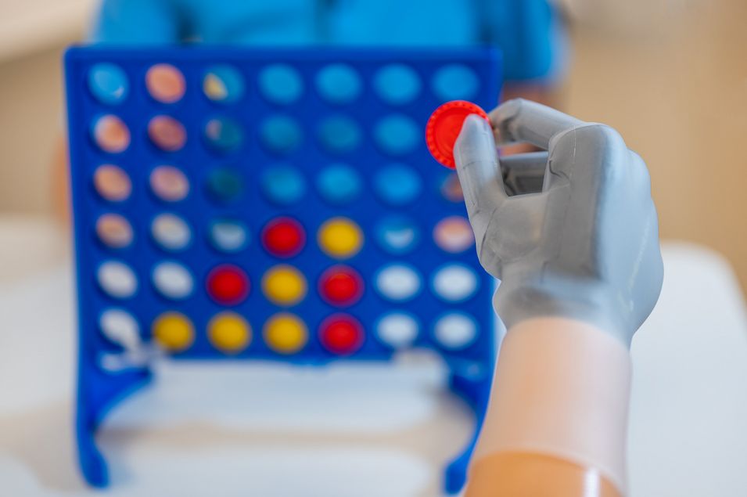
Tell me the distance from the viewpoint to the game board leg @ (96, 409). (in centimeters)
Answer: About 69.1 cm
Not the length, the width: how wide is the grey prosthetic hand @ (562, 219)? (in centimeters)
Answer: About 8.0 cm
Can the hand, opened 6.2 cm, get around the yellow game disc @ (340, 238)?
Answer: Yes
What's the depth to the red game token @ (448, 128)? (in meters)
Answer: About 0.507 m
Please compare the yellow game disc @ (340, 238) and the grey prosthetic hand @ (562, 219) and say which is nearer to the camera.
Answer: The grey prosthetic hand
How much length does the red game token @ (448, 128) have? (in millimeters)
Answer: About 31 mm
